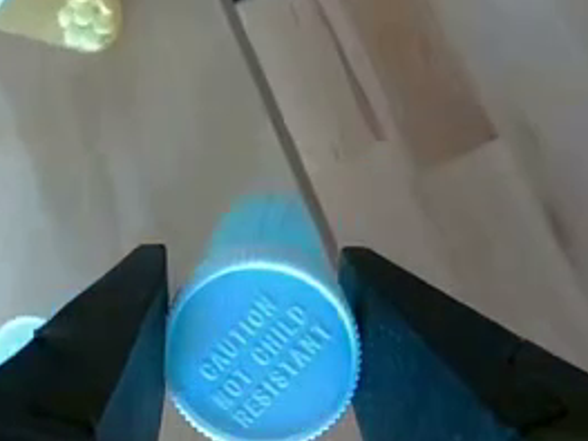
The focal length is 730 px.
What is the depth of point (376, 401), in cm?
8.9
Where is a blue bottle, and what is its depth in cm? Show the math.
Location: (260, 350)
Edges: (165, 363), (343, 295)
Apparent size = sqrt((343 - 165)**2 + (363 - 295)**2) = 191 px
Actual size ~ 2.3 cm
Depth = focal length * actual size / apparent size = 730 * 2.3 / 191 = 8.8 cm
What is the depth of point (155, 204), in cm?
21.6
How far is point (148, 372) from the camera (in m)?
0.081
